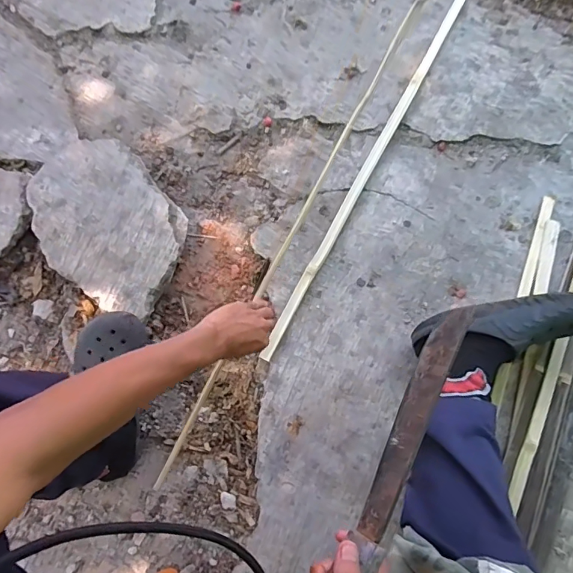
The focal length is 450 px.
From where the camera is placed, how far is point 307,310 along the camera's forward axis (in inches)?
33.54

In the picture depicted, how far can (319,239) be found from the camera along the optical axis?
890mm

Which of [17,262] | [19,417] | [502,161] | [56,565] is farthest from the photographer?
[502,161]

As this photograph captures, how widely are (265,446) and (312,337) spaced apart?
0.218 metres

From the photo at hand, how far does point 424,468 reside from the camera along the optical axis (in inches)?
24.97

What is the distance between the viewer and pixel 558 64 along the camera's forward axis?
102.5cm

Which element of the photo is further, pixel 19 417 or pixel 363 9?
pixel 363 9

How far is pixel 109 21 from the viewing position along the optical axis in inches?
40.81

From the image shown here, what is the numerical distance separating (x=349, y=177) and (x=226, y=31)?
437mm

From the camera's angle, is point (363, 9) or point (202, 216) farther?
point (363, 9)

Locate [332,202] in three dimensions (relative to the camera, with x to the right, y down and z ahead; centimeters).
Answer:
(8.8, -15.8, 91.0)

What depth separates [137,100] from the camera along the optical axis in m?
0.991

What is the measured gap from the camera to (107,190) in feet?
2.792

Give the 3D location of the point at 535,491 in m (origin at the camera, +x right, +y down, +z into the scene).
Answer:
(0.423, 0.352, 0.752)

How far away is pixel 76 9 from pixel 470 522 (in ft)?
4.088

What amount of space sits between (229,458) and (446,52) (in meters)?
0.939

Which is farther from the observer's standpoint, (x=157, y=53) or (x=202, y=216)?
(x=157, y=53)

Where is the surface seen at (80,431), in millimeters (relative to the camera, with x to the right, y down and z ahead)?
(-169, 119, 346)

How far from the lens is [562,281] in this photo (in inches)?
35.00

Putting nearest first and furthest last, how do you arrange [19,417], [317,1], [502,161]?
[19,417] → [502,161] → [317,1]

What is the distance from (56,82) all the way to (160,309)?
564 mm

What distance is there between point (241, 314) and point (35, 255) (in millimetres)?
516

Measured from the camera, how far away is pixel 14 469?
0.981 feet
